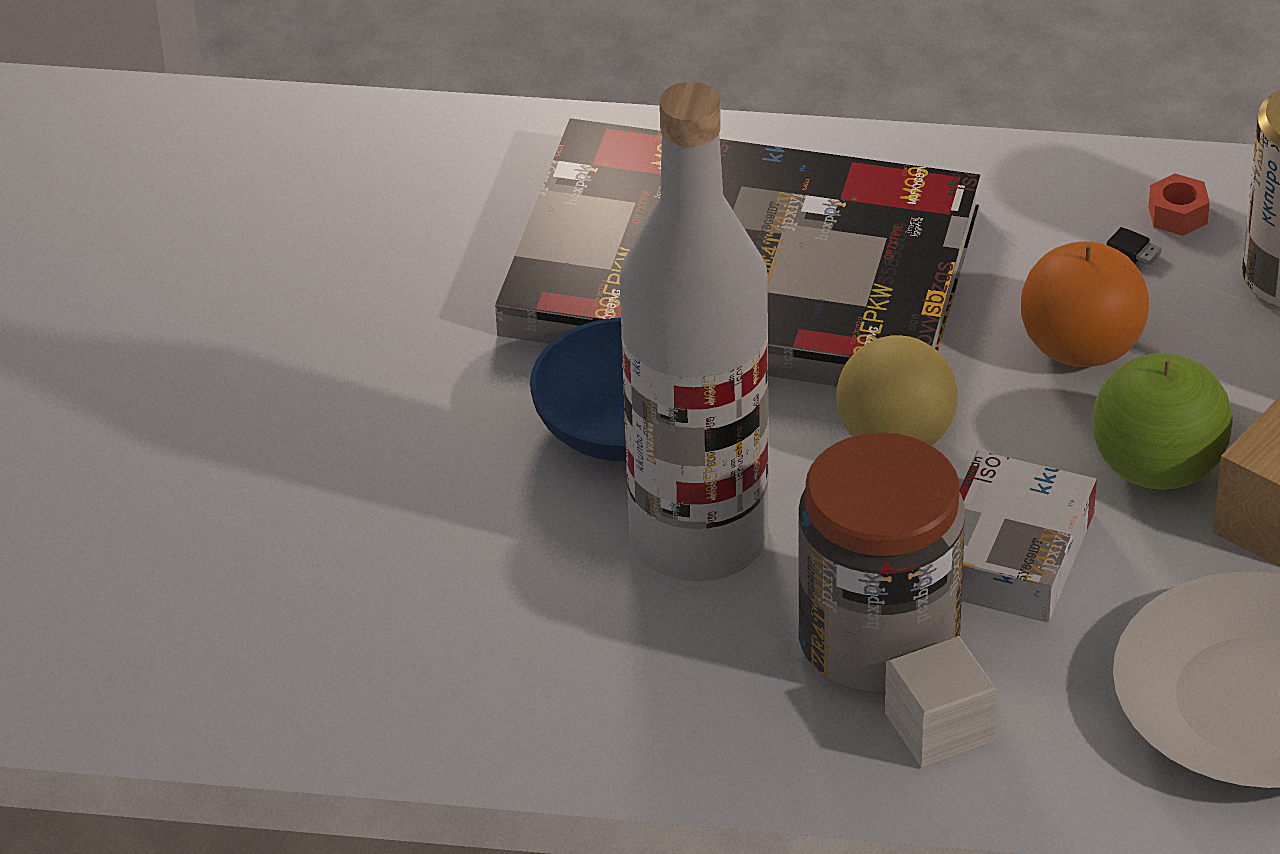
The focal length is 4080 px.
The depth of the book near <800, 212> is 237 centimeters.
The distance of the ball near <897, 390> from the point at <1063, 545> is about 13 centimeters.
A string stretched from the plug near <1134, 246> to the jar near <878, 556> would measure 39 centimeters.
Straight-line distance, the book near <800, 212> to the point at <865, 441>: 30 centimeters.
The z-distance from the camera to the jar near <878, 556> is 206 centimeters.
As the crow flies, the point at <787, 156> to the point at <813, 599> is 40 centimeters.
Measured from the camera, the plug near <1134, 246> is 237 centimeters away.
